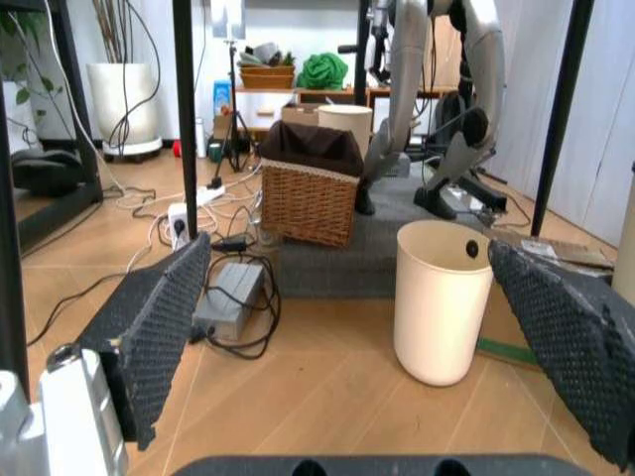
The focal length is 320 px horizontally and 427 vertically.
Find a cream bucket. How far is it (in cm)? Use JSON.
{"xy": [439, 298], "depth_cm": 67.9}
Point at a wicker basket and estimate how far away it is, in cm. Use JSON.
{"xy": [309, 193], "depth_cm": 101.2}
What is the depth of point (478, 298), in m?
0.68
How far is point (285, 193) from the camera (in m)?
1.01
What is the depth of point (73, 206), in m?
1.51
